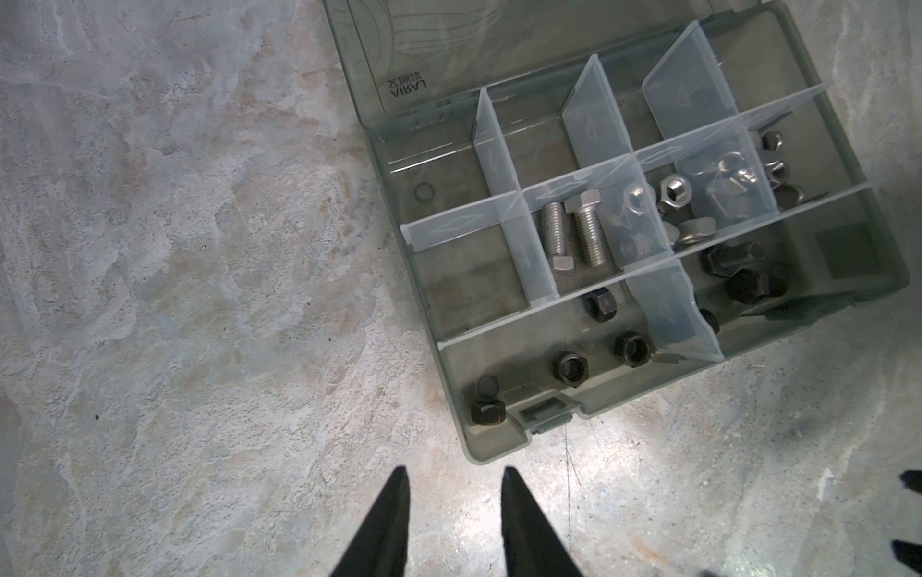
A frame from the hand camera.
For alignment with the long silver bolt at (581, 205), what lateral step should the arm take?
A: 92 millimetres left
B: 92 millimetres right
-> B
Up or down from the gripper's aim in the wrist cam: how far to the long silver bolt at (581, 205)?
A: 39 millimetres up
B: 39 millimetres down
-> A
